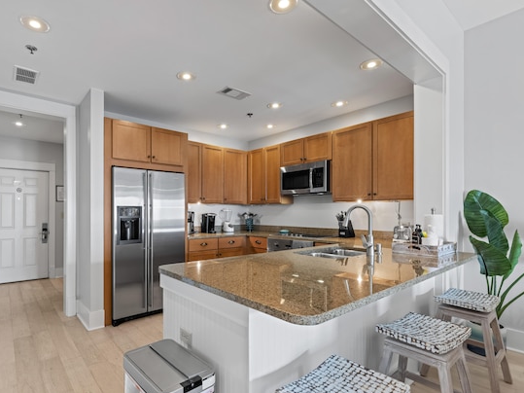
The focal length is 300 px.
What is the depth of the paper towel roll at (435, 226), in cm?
219.1
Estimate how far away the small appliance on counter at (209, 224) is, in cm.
466.0
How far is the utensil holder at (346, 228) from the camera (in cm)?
387.6
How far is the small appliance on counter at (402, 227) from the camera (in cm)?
243.2
